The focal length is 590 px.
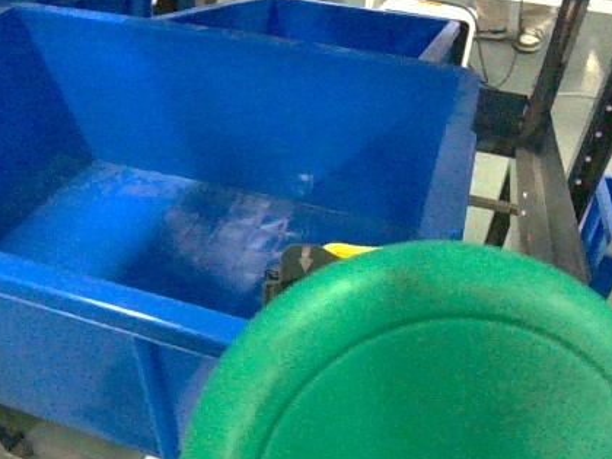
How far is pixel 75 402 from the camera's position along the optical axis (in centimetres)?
36.1

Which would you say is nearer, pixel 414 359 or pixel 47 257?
pixel 414 359

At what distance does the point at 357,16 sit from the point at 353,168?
571 millimetres

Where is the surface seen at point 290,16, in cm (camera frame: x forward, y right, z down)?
(111.3, -2.9, -39.7)

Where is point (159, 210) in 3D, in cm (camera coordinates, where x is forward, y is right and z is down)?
(61.7, -15.5, -2.0)

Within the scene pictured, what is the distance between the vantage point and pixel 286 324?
0.257 ft

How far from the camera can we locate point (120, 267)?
542mm

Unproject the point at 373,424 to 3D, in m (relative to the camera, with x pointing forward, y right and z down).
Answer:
(0.078, 0.009, 0.027)

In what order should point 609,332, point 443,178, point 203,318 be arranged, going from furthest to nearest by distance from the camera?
1. point 443,178
2. point 203,318
3. point 609,332

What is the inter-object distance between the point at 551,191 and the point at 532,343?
78.9 centimetres

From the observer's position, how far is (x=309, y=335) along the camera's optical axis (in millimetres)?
78

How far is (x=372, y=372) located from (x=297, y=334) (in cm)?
1.1

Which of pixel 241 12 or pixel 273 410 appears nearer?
pixel 273 410

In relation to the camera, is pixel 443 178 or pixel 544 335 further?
pixel 443 178

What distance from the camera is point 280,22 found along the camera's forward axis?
3.684ft

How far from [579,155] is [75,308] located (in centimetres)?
98.5

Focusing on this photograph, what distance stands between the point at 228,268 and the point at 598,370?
488 millimetres

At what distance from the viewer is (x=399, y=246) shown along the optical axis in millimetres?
84

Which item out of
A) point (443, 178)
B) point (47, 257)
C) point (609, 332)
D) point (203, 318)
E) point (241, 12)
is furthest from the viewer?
point (241, 12)

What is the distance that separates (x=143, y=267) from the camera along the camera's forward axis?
544mm

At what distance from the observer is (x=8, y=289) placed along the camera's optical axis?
0.916 feet

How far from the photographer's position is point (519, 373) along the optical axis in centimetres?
7.7
